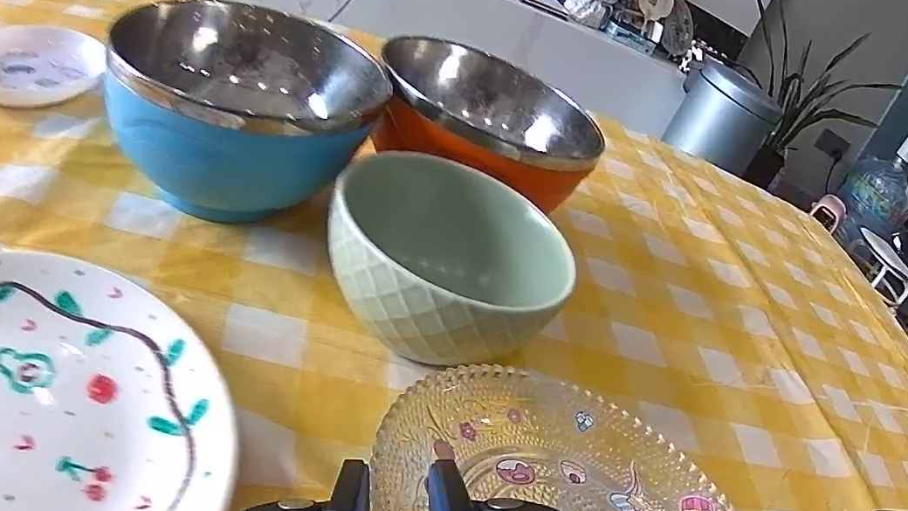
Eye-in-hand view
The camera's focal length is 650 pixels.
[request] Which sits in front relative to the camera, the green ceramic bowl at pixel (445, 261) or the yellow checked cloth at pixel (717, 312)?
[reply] The green ceramic bowl
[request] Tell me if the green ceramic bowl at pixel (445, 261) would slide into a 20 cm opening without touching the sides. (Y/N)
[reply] Y
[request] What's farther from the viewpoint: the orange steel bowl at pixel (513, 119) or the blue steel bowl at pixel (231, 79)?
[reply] The orange steel bowl
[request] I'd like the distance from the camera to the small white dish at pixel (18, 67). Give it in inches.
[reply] About 12.1 in
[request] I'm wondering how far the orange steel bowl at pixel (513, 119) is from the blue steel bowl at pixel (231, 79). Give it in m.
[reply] About 0.158 m
